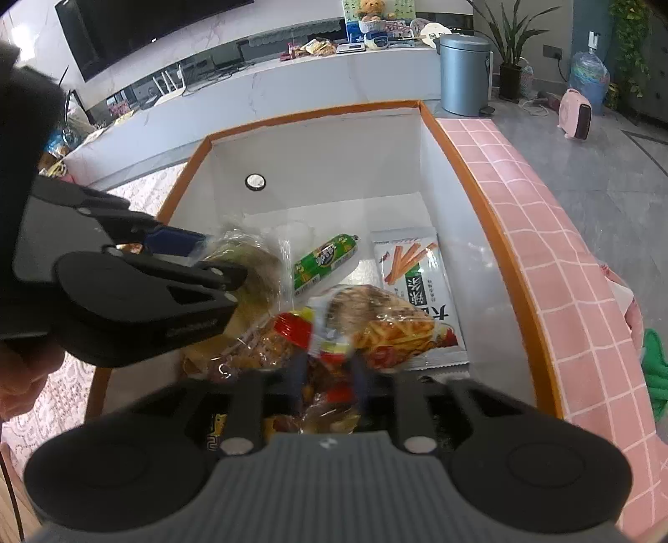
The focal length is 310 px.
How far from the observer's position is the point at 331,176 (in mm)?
315

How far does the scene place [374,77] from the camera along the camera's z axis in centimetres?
130.1

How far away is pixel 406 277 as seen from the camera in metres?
0.263

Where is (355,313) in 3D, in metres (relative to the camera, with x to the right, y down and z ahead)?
(0.012, 0.014, 0.146)

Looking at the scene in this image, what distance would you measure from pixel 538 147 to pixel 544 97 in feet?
2.420

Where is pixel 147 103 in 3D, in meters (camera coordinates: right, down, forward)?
(-1.096, -1.085, 1.431)

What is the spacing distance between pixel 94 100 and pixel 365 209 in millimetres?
2288

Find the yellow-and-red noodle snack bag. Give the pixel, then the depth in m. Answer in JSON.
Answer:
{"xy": [388, 322], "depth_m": 0.147}

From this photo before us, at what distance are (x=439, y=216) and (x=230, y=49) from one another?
1801mm

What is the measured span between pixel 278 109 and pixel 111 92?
122.2 cm

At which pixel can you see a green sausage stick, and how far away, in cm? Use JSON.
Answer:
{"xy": [325, 261], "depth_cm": 27.2}

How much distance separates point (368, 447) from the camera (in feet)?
0.184

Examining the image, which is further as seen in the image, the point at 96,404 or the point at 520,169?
the point at 520,169

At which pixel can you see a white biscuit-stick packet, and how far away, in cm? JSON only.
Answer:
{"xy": [417, 284], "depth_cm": 25.7}

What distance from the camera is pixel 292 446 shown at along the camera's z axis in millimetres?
56

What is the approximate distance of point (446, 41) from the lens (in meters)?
1.017

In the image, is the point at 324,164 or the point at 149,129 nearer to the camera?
the point at 324,164

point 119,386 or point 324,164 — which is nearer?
point 119,386

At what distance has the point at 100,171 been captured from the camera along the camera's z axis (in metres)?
1.607

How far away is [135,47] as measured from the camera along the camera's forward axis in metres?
1.138
